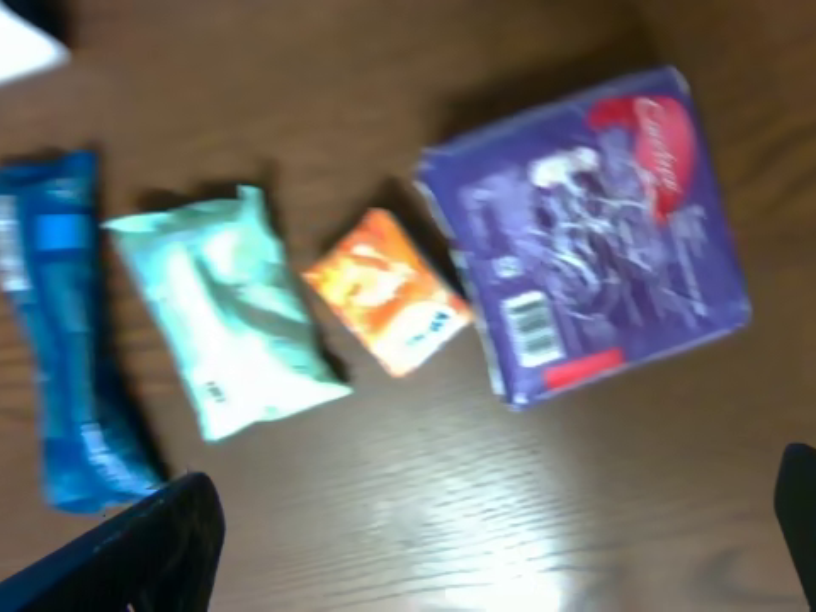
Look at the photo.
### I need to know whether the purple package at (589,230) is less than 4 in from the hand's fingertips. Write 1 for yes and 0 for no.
0

